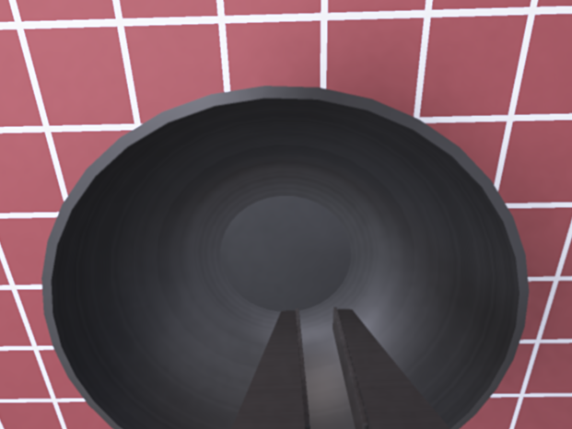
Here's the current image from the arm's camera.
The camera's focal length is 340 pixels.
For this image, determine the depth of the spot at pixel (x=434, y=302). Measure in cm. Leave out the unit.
15.1

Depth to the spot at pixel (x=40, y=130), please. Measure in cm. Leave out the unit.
15.4

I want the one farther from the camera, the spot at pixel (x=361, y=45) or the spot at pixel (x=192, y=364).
spot at pixel (x=192, y=364)

